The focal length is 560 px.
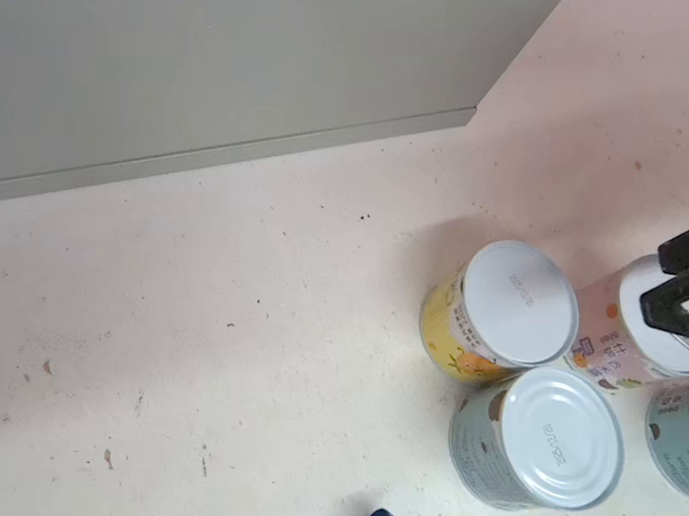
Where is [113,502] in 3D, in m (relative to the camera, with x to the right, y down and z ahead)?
(-0.133, 0.131, 0.303)

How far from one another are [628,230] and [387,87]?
0.770 ft

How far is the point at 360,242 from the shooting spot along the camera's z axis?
16.23 inches

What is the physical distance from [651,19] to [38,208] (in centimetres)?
57.5

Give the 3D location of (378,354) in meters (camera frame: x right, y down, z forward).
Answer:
(0.020, 0.061, 0.385)

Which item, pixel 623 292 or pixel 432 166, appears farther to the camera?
pixel 432 166

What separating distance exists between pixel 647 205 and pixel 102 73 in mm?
434

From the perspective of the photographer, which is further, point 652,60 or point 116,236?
point 652,60

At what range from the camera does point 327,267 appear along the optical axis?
39.7cm

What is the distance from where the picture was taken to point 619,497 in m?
0.401

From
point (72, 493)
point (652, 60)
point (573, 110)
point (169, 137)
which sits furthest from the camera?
point (652, 60)

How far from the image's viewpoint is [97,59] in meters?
0.272

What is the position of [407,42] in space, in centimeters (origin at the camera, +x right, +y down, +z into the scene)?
(3.4, -12.1, 35.5)

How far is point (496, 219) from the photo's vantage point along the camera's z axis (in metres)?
0.455

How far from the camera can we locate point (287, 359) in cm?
36.4

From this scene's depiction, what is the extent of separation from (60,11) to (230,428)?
23.1cm

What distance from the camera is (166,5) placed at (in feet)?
0.850

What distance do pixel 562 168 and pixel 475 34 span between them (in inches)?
6.49

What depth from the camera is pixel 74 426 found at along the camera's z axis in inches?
12.21

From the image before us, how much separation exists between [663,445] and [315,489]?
9.52 inches

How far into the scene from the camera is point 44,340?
321 mm

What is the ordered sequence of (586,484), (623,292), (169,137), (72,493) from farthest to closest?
(623,292), (169,137), (586,484), (72,493)

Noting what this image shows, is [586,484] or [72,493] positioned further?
[586,484]
